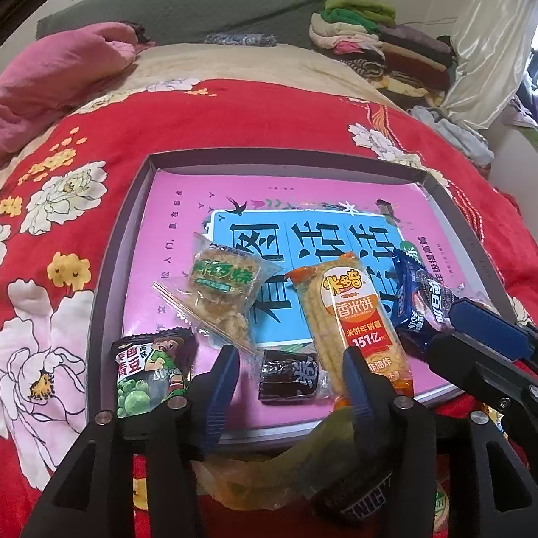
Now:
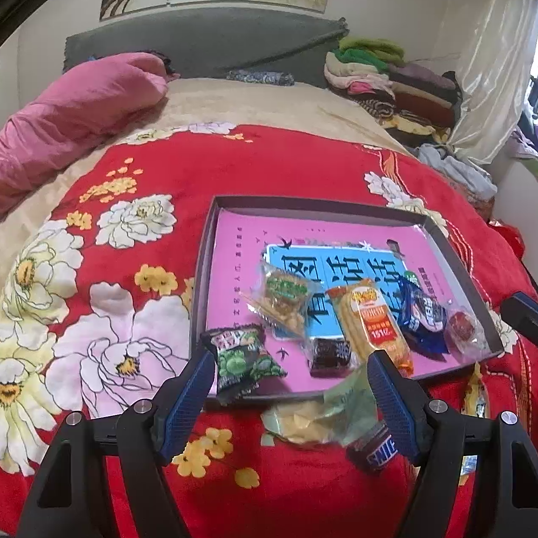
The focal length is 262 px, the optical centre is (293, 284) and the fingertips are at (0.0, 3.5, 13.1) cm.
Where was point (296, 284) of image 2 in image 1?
[236, 267]
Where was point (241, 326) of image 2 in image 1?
[164, 332]
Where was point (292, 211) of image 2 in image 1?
[250, 165]
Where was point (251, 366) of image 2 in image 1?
[158, 404]
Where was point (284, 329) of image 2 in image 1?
[220, 335]
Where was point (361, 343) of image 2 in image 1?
[336, 355]
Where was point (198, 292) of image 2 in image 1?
[109, 287]
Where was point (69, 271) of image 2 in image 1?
out of view
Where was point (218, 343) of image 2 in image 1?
[120, 364]
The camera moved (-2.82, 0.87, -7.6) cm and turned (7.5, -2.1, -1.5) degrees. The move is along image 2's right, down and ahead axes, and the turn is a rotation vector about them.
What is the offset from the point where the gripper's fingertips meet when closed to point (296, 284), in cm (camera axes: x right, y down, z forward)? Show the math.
Match in image 1: (236, 267)
Lens distortion: small
Without the rotation = (236, 267) rotated by (-7.5, 2.1, 1.5) degrees = (246, 300)
Shift in x = 246 - 296 = -50 px
Pixels from centre = 246 - 293 = -47 px
Depth = (focal length * move right - pixels from centre * move ahead) / shift = (262 * (-2.82) - (-47) * (-7.6)) / (-50) = (-738.84 - 357.2) / (-50) = -1096.04 / (-50) = 21.9 cm
Right of the camera = (x - centre x) * depth / focal length = (296 - 293) * 21.9 / 262 = 0.3 cm
Down from the camera = (y - centre y) * depth / focal length = (284 - 284) * 21.9 / 262 = 0.0 cm
Offset = (right, down, depth) - fingertips = (0.3, 0.0, 21.9) - (0.0, 3.5, 13.1) = (0.3, -3.5, 8.8) cm
Would closing now pinch that exact spot? no
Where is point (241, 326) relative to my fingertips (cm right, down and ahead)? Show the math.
Match in image 1: (164, 332)
Lens distortion: too large to triangulate
Estimated depth: about 20.4 cm
Right of the camera = (x - centre x) * depth / focal length = (241 - 293) * 20.4 / 262 = -4.0 cm
Down from the camera = (y - centre y) * depth / focal length = (326 - 284) * 20.4 / 262 = 3.3 cm
Offset = (right, down, depth) - fingertips = (-4.0, 3.3, 20.4) - (0.0, 3.5, 13.1) = (-4.0, -0.2, 7.3) cm
Would closing now pinch that exact spot? no
